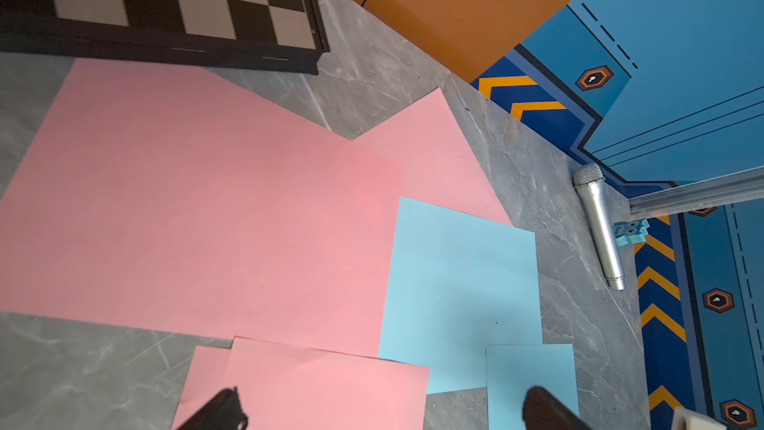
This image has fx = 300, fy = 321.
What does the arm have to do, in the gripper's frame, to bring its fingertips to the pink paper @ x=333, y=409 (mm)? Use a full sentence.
The move that takes the tool tip to the pink paper @ x=333, y=409, in its own frame, is 48 mm to the left, 172 mm down and 117 mm forward.
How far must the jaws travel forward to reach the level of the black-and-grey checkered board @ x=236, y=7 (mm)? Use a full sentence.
To be level with the black-and-grey checkered board @ x=236, y=7, the gripper must still advance 246 mm.
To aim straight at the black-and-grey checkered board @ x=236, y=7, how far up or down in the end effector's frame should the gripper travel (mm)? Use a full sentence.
The end-effector-frame vertical offset from the gripper line to the black-and-grey checkered board @ x=236, y=7 comes out to 137 mm up.
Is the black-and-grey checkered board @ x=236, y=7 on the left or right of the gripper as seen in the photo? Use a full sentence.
Compared with the jaws, the black-and-grey checkered board @ x=236, y=7 is off to the left.
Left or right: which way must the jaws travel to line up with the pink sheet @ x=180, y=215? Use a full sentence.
To bring the tool in line with the pink sheet @ x=180, y=215, nudge it left.
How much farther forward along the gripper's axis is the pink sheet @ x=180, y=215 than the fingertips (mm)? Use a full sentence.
The forward offset of the pink sheet @ x=180, y=215 from the gripper's fingertips along the gripper's axis is 159 mm.
